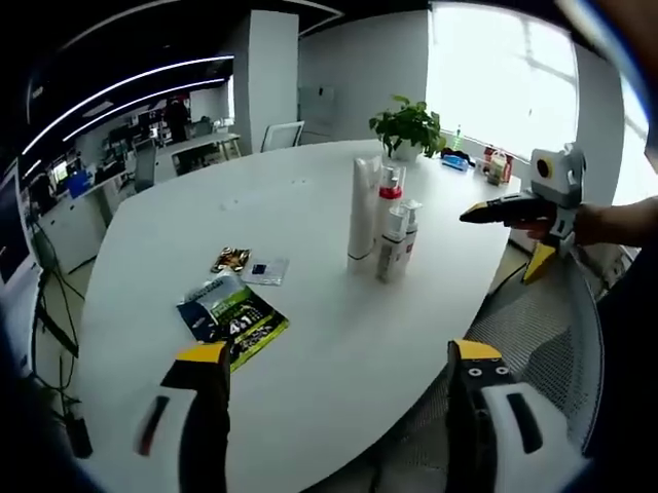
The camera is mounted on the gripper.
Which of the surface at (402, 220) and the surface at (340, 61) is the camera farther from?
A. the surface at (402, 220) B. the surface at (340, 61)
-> B. the surface at (340, 61)
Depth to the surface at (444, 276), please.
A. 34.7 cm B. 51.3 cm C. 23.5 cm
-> A. 34.7 cm
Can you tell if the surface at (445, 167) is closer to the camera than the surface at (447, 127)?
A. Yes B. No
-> A. Yes
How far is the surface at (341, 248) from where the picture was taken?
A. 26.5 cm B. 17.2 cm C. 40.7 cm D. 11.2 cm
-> C. 40.7 cm
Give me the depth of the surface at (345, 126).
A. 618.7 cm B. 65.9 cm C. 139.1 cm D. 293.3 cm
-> D. 293.3 cm
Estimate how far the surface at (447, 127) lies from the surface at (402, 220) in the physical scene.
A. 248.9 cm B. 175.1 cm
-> A. 248.9 cm
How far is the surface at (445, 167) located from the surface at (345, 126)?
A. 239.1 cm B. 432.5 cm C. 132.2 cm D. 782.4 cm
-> A. 239.1 cm
